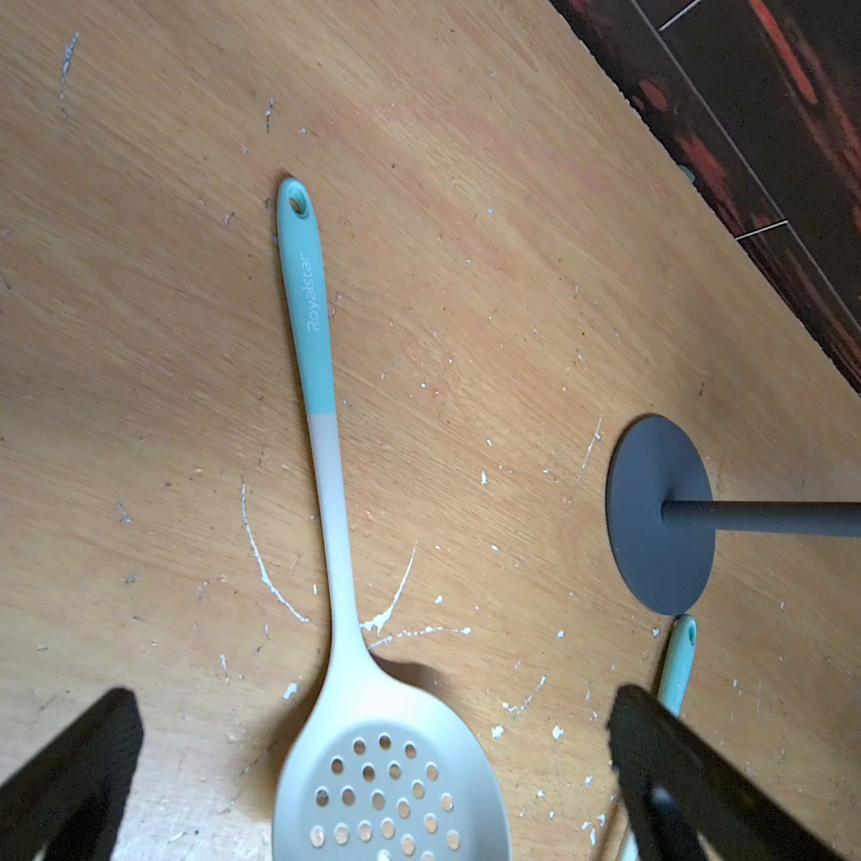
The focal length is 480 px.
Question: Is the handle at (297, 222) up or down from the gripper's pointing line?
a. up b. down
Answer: a

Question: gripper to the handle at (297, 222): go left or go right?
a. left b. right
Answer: a

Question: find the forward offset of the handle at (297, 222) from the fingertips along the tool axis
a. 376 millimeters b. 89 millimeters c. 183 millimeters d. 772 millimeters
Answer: c

